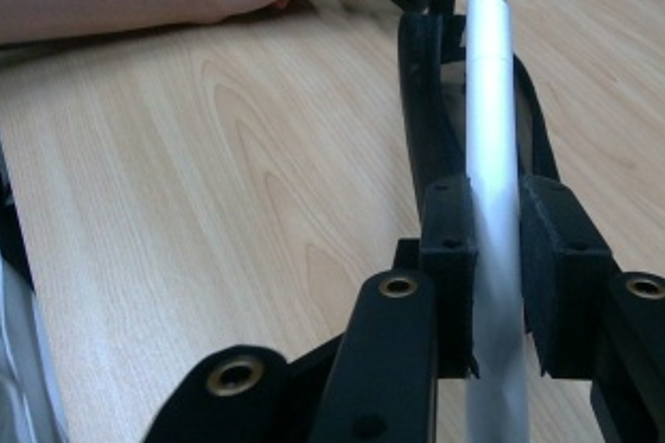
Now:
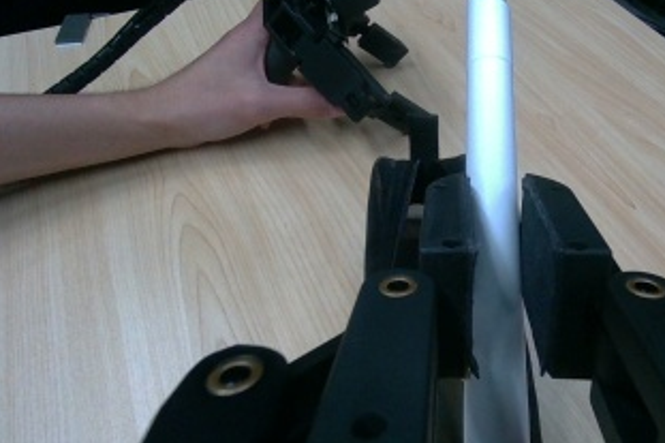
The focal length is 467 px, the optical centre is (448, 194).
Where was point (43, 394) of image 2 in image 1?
[113, 210]
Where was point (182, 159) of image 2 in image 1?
[204, 33]
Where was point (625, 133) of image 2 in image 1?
[604, 26]
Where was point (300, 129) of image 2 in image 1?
[312, 13]
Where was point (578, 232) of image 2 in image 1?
on the gripper
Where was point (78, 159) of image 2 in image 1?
[109, 20]
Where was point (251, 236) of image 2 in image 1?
[281, 94]
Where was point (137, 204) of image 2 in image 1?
[168, 68]
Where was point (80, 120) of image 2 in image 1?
out of view
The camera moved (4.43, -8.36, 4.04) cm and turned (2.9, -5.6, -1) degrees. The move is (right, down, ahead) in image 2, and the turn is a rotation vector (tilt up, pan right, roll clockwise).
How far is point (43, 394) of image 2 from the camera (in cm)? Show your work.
Match in image 1: (113, 210)
Lens distortion: small
Without the rotation = (113, 210) rotated by (-2.9, 5.6, 1) degrees = (177, 227)
Shift in y = 227 - 394 = -167 px
Pixels from centre = 227 - 194 = 33 px
Depth = (focal length * move down - pixels from centre * move ahead) / shift = (467 * (-8.36) - 33 * 4.04) / (-167) = (-3904.12 - 133.32) / (-167) = -4037.44 / (-167) = 24.2 cm
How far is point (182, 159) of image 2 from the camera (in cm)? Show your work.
Match in image 1: (204, 33)
Lens distortion: small
Without the rotation = (204, 33) rotated by (-2.9, 5.6, 1) degrees = (265, 62)
Shift in y = 62 - 159 = -97 px
Pixels from centre = 62 - 194 = -132 px
Depth = (focal length * move down - pixels from centre * move ahead) / shift = (467 * (-8.36) - (-132) * 4.04) / (-97) = (-3904.12 - (-533.28)) / (-97) = -3370.84 / (-97) = 34.8 cm
